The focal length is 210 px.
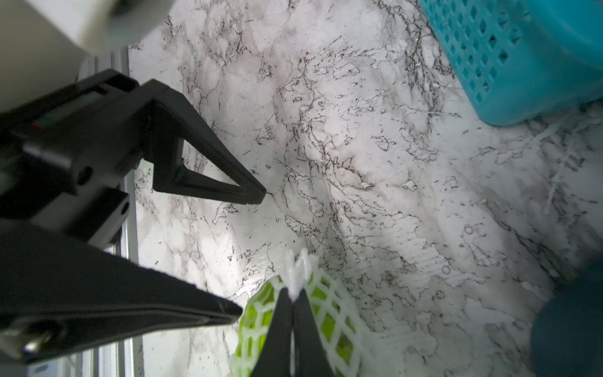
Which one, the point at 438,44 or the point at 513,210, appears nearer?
the point at 513,210

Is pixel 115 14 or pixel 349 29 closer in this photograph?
pixel 115 14

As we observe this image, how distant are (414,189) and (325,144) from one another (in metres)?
0.078

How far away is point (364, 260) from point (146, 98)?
0.169 metres

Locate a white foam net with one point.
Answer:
(336, 313)

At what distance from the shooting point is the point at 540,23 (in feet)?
0.267

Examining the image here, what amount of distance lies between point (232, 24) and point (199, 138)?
0.198 meters

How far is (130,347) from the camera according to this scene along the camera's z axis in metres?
0.187

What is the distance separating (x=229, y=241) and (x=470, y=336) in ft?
0.601

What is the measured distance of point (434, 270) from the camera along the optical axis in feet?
0.482

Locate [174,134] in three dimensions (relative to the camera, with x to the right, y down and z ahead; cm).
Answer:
(-6.8, -2.6, 12.1)

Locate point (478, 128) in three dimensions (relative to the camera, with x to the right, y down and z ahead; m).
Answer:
(0.141, -0.039, 0.160)

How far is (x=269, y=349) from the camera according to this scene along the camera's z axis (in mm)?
63

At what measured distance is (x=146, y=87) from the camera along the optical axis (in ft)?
0.382

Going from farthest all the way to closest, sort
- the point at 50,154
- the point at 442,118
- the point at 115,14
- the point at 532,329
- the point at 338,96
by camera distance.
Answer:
the point at 338,96 → the point at 442,118 → the point at 532,329 → the point at 50,154 → the point at 115,14

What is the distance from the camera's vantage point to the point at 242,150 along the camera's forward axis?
20.6 cm

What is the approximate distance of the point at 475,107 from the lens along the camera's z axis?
6.06 inches

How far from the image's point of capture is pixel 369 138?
0.589ft
